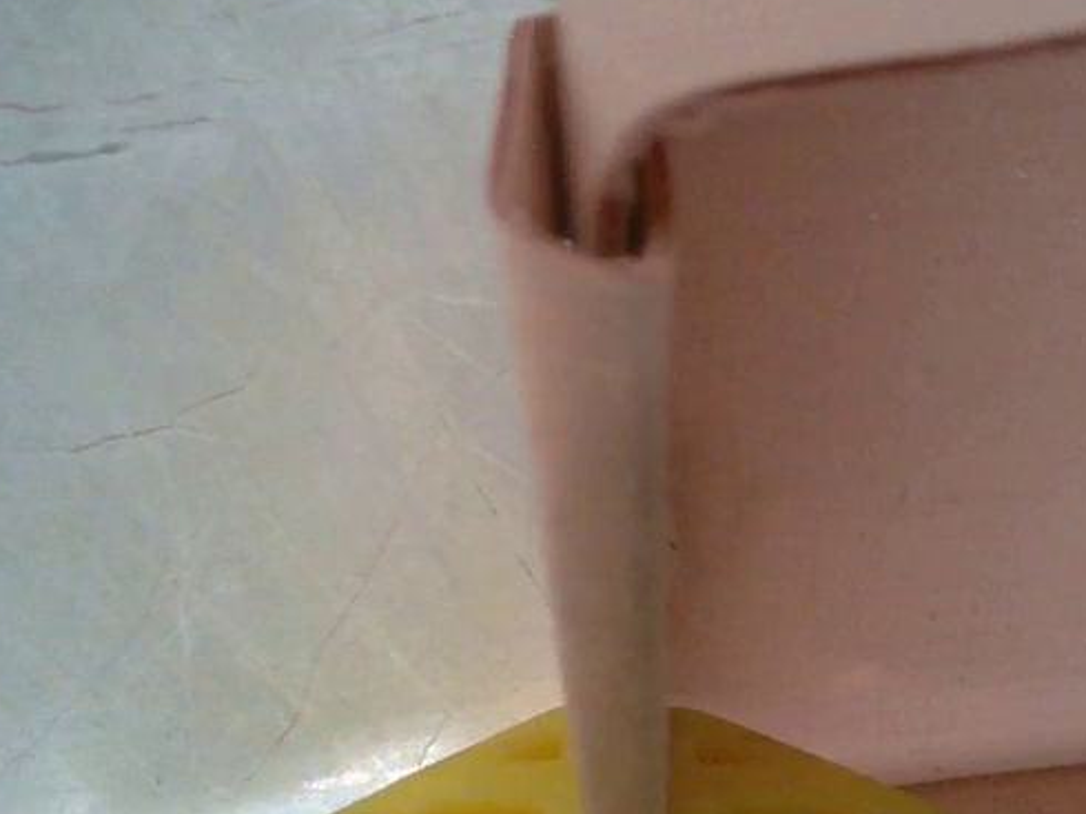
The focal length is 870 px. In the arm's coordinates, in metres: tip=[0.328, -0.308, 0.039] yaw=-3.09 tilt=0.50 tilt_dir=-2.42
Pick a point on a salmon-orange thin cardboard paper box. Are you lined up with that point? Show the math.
Salmon-orange thin cardboard paper box: pixel (927, 276)
Spot straight below the gripper: (573, 688)
Error right in the picture ≈ 0.038 m
Error up in the picture ≈ 0.051 m
Picture right, in the arm's axes = (cos(yaw), sin(yaw)) = (cos(-3.09), sin(-3.09)) = (-0.999, -0.052)
Picture up, in the arm's axes = (-sin(yaw), cos(yaw)) = (0.052, -0.999)
Move = error right · picture right + error up · picture up = 0.038 · (-0.999, -0.052) + 0.051 · (0.052, -0.999) = (-0.035, -0.053) m
Goal = tip + move = (0.328, -0.308) + (-0.035, -0.053) = (0.293, -0.361) m
Length of the move = √((-0.035)² + (-0.053)²) = 0.064 m
Lined up (within 0.02 m)? 0.064 ≥ 0.02, so no
